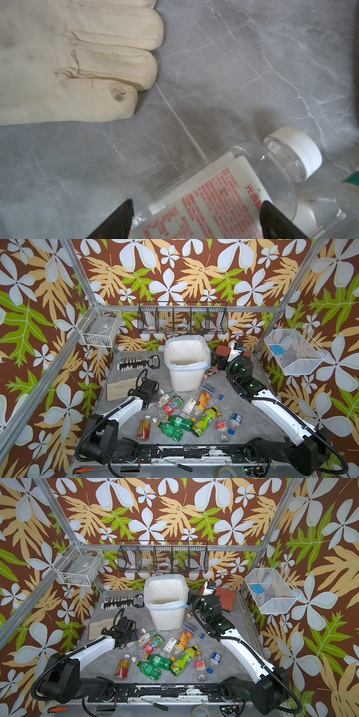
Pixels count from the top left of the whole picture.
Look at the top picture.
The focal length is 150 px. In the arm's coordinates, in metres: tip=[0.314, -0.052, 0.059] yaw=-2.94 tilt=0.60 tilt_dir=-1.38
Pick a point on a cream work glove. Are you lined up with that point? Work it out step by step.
Cream work glove: at (65, 61)
Going straight down, the gripper lands at: (194, 211)
Gap right in the picture ≈ -0.116 m
Gap up in the picture ≈ 0.112 m
Picture right, in the arm's axes = (cos(yaw), sin(yaw)) = (cos(-2.94), sin(-2.94)) = (-0.980, -0.200)
Picture up, in the arm's axes = (-sin(yaw), cos(yaw)) = (0.200, -0.980)
Move = gap right × picture right + gap up × picture up = -0.116 × (-0.980, -0.200) + 0.112 × (0.200, -0.980) = (0.136, -0.087) m
Target = tip + move = (0.314, -0.052) + (0.136, -0.087) = (0.450, -0.139) m
Length of the move = √(0.136² + (-0.087)²) = 0.161 m
Lined up (within 0.02 m)? 0.161 ≥ 0.02, so no
